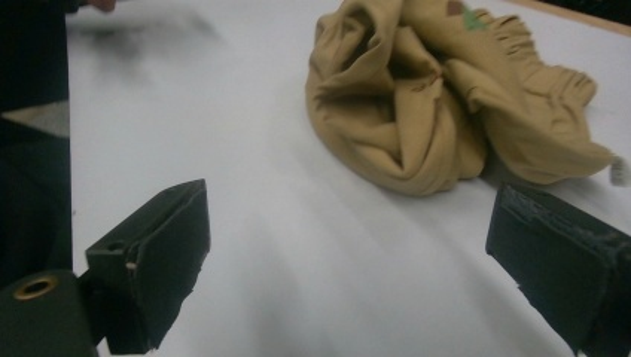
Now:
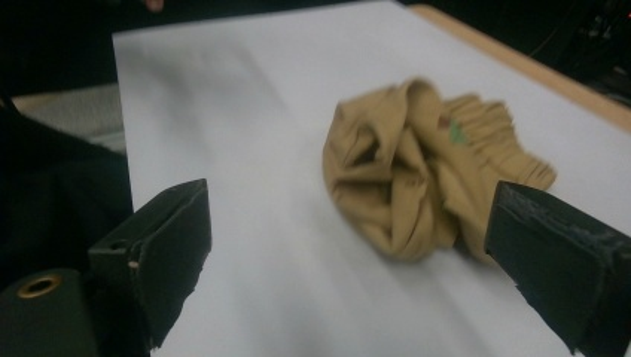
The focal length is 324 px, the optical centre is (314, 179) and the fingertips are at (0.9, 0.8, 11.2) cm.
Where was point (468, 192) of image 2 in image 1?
[500, 82]
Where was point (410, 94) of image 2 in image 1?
out of view
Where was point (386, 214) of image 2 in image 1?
[391, 133]
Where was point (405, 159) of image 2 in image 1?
[407, 56]
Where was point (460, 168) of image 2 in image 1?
[483, 60]
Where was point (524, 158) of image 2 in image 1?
[553, 71]
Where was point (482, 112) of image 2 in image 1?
[496, 24]
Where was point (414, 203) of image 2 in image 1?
[427, 106]
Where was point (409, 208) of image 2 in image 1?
[422, 114]
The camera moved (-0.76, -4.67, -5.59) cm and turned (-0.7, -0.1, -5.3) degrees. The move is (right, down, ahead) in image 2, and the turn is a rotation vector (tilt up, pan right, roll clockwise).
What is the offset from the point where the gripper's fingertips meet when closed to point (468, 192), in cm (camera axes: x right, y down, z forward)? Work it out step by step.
Match in image 1: (500, 82)
Lens distortion: small
Corrected for the turn = (500, 82) rotated by (0.7, 0.1, 5.3) degrees = (510, 95)
Disparity in y = 95 - 192 = -97 px
Pixels from centre = 95 - 179 = -84 px
Depth = (focal length · move down - pixels from centre · move ahead) / disparity = (324 · (-4.67) - (-84) · (-5.59)) / (-97) = (-1513.08 - 469.56) / (-97) = -1982.64 / (-97) = 20.4 cm
Right of the camera = (x - centre x) · depth / focal length = (468 - 314) · 20.4 / 324 = 9.7 cm
Down from the camera = (y - centre y) · depth / focal length = (192 - 179) · 20.4 / 324 = 0.8 cm
Offset = (right, down, depth) - fingertips = (9.7, 0.8, 20.4) - (0.9, 0.8, 11.2) = (8.8, 0.0, 9.2) cm
Between the fingers? no
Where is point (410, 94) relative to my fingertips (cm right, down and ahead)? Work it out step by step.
Match in image 1: out of view, so can't triangulate
Depth by eye ≈ 23.8 cm
Right of the camera = (x - centre x) · depth / focal length = (410 - 314) · 23.8 / 324 = 7.1 cm
Down from the camera = (y - centre y) · depth / focal length = (94 - 179) · 23.8 / 324 = -6.2 cm
Offset = (right, down, depth) - fingertips = (7.1, -6.2, 23.8) - (0.9, 0.8, 11.2) = (6.2, -7.0, 12.6) cm
Between the fingers? no
